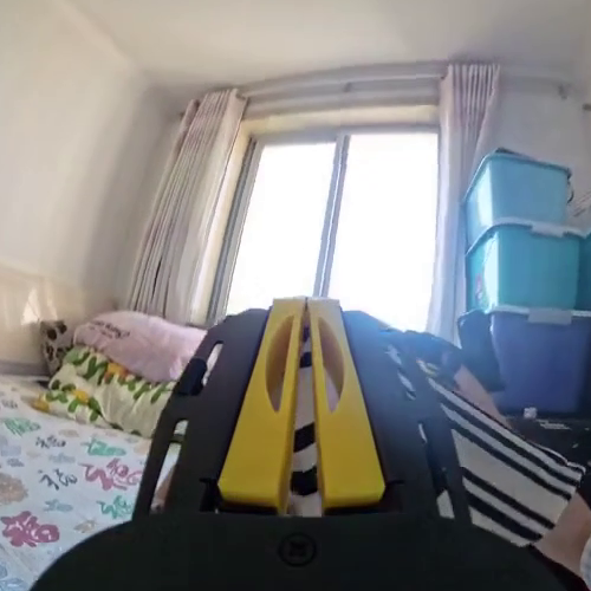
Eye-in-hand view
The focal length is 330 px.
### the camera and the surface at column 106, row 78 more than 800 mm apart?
yep

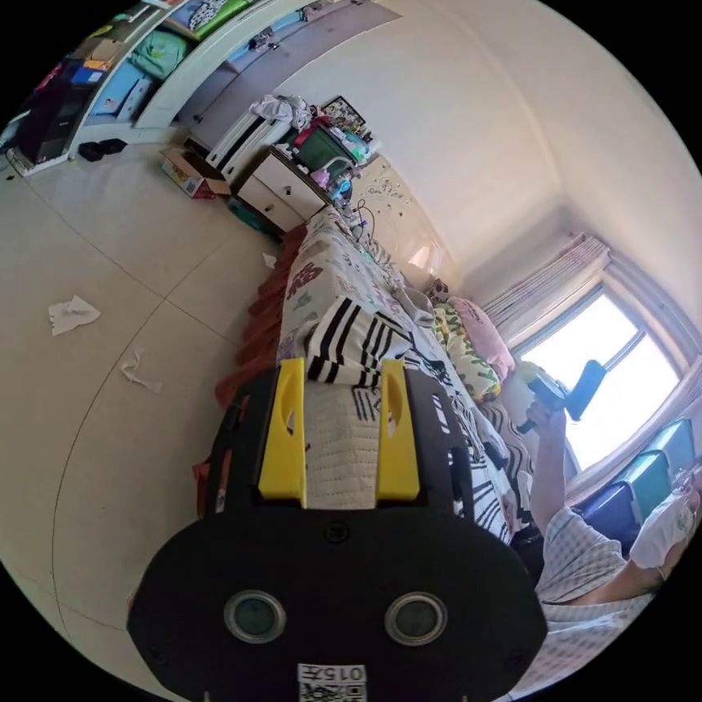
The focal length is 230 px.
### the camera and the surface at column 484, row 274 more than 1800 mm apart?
yep

